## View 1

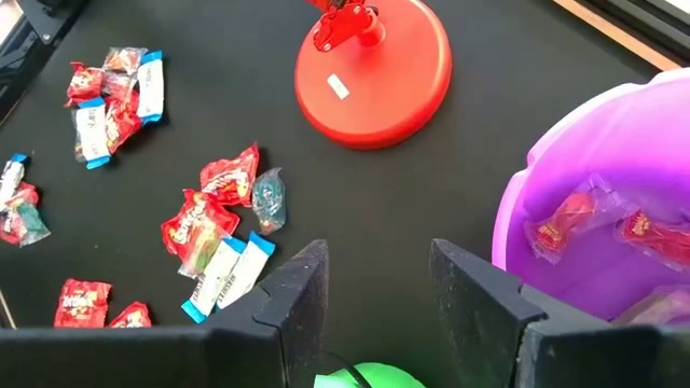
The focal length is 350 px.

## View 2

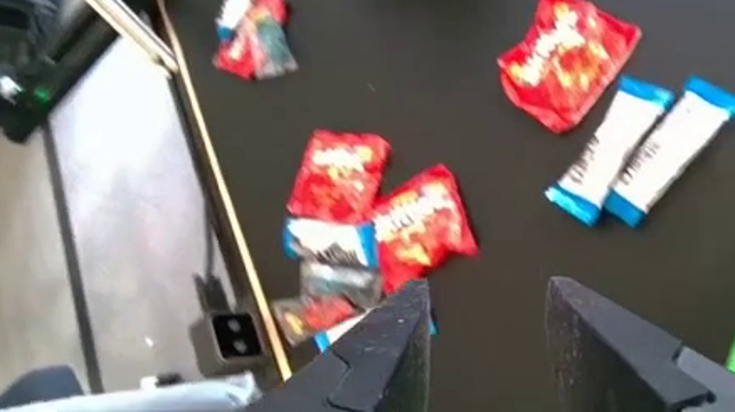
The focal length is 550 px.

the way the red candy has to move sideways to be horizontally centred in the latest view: left.
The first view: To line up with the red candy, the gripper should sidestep left.
